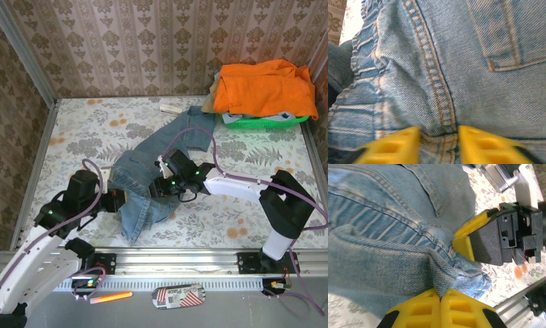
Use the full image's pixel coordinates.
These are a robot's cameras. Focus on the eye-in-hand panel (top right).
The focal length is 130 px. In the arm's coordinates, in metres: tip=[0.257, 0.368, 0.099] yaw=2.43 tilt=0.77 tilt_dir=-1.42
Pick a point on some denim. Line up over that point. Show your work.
Denim: pixel (464, 61)
Where the gripper would land: (439, 132)
Offset right in the picture ≈ 0.015 m
Offset up in the picture ≈ 0.050 m
Picture right, in the arm's axes = (cos(yaw), sin(yaw)) = (cos(2.43), sin(2.43)) = (-0.757, 0.653)
Picture up, in the arm's axes = (-sin(yaw), cos(yaw)) = (-0.653, -0.757)
Move = offset right * picture right + offset up * picture up = 0.015 * (-0.757, 0.653) + 0.050 * (-0.653, -0.757) = (-0.044, -0.028) m
Goal = tip + move = (0.257, 0.368) + (-0.044, -0.028) = (0.213, 0.340) m
Length of the move = sqrt((-0.044)^2 + (-0.028)^2) = 0.052 m
Lined up to begin with (within 0.02 m)? 0.052 >= 0.02, so no
